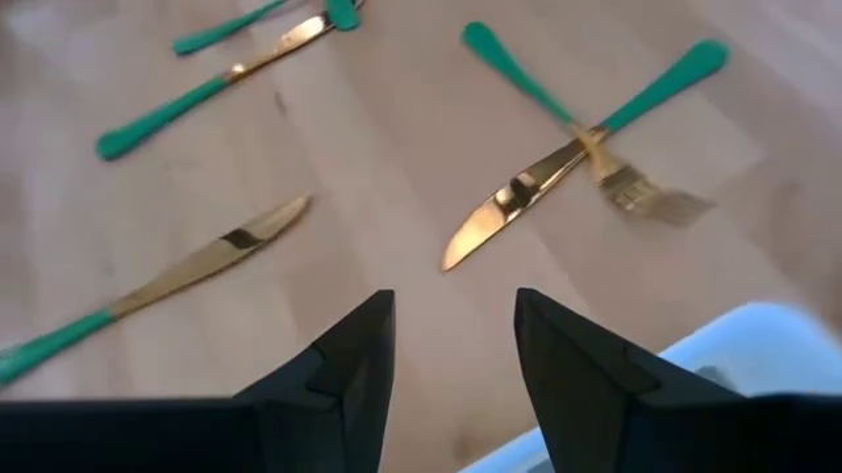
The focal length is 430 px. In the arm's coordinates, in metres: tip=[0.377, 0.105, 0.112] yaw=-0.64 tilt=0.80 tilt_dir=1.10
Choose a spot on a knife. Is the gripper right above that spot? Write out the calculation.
Knife: at (246, 238)
Where the gripper would land: (480, 369)
Offset right in the image: about -0.135 m
Offset up in the image: about 0.078 m
Image right, in the arm's axes = (cos(yaw), sin(yaw)) = (cos(-0.64), sin(-0.64)) = (0.802, -0.597)
Image up, in the arm's axes = (-sin(yaw), cos(yaw)) = (0.597, 0.802)
Move = offset right * image right + offset up * image up = -0.135 * (0.802, -0.597) + 0.078 * (0.597, 0.802) = (-0.062, 0.143) m
New position = tip + move = (0.377, 0.105) + (-0.062, 0.143) = (0.315, 0.248) m
Length of the move = sqrt((-0.062)^2 + 0.143^2) = 0.156 m
Lined up (within 0.02 m)? 0.156 >= 0.02, so no
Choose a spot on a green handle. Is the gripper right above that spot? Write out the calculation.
Green handle: at (119, 139)
Where the gripper would land: (480, 369)
Offset right in the image: about -0.242 m
Offset up in the image: about 0.158 m
Image right, in the arm's axes = (cos(yaw), sin(yaw)) = (cos(-0.64), sin(-0.64)) = (0.802, -0.597)
Image up, in the arm's axes = (-sin(yaw), cos(yaw)) = (0.597, 0.802)
Move = offset right * image right + offset up * image up = -0.242 * (0.802, -0.597) + 0.158 * (0.597, 0.802) = (-0.100, 0.271) m
New position = tip + move = (0.377, 0.105) + (-0.100, 0.271) = (0.277, 0.376) m
Length of the move = sqrt((-0.100)^2 + 0.271^2) = 0.289 m
Lined up (within 0.02 m)? 0.289 >= 0.02, so no
